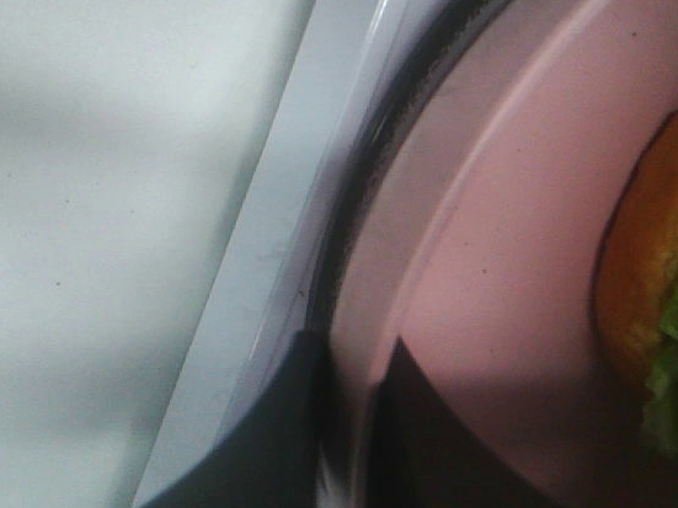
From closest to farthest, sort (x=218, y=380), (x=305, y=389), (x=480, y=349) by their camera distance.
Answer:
(x=305, y=389), (x=480, y=349), (x=218, y=380)

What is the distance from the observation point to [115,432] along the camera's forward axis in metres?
0.20

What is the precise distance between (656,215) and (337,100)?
0.261ft

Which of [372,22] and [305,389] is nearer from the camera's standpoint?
[305,389]

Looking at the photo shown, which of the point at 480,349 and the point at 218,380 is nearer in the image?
the point at 480,349

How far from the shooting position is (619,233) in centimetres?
15.0

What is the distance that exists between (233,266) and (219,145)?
3.9 centimetres

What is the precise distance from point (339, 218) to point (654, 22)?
0.08 meters

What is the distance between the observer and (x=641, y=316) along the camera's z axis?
14.8cm

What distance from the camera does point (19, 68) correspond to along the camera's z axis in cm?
14.9

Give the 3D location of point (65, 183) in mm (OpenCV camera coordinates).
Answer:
(-73, -19, 165)

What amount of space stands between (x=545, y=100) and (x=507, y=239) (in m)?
0.03

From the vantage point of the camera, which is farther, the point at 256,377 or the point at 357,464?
the point at 256,377

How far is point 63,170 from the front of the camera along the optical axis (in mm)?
163

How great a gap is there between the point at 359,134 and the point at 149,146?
63mm

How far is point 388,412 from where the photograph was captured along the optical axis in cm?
8.9

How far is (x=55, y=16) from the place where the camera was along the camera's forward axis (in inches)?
5.86

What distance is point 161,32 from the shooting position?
163 millimetres

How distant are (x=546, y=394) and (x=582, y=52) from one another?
0.08m

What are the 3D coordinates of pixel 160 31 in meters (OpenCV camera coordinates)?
(-0.048, -0.059, 0.162)

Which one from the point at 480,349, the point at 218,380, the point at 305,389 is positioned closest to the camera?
the point at 305,389

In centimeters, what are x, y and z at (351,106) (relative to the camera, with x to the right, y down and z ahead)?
(0.3, -3.5, 14.5)

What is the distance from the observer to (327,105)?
0.15m
